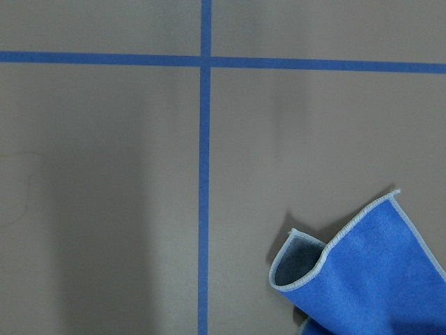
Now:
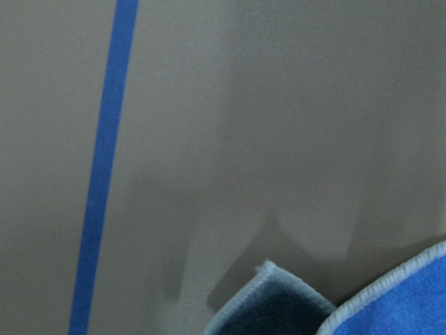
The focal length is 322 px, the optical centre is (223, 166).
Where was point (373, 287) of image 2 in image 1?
[341, 231]
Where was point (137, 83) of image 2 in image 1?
[213, 160]
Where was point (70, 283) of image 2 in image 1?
[194, 266]
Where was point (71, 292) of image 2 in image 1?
[195, 271]
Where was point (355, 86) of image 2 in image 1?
[313, 142]
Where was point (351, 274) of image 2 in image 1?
[331, 230]
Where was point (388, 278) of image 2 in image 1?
[347, 226]
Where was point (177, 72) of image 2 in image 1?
[231, 151]
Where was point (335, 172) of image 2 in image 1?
[312, 182]
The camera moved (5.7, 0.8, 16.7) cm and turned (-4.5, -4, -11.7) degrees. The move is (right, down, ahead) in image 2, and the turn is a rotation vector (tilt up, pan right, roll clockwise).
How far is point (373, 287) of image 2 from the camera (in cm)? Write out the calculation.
Same point in image 1: (341, 231)
Lens distortion: small
Corrected for the turn = (341, 231) rotated by (4.5, 4, 11.7) degrees = (352, 232)
Parallax in y = 232 - 287 = -55 px
Pixels from centre = 232 - 166 = 66 px
Depth = (focal length · move down - pixels from centre · move ahead) / parallax = (322 · 0.8 - 66 · 16.7) / (-55) = (257.6 - 1102.2) / (-55) = -844.6 / (-55) = 15.4 cm
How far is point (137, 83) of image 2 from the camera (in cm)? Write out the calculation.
Same point in image 1: (213, 160)
Lens distortion: small
Corrected for the turn = (213, 160) rotated by (4.5, 4, 11.7) degrees = (239, 135)
Parallax in x = 239 - 137 = 102 px
Pixels from centre = 239 - 223 = 16 px
Depth = (focal length · move right - pixels from centre · move ahead) / parallax = (322 · 5.7 - 16 · 16.7) / 102 = (1835.4 - 267.2) / 102 = 1568.2 / 102 = 15.4 cm
